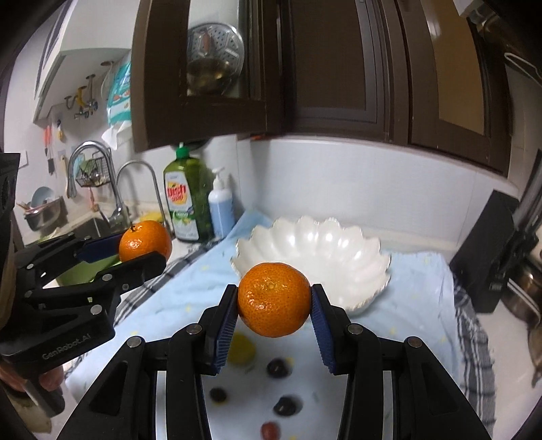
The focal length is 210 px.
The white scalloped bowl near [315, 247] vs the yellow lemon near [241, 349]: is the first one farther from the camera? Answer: Yes
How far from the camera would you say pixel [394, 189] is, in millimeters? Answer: 397 mm
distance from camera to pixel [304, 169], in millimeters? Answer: 451 mm
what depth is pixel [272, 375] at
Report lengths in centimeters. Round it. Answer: 22 cm
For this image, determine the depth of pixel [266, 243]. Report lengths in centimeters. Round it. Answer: 45 cm
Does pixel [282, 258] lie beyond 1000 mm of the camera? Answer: No
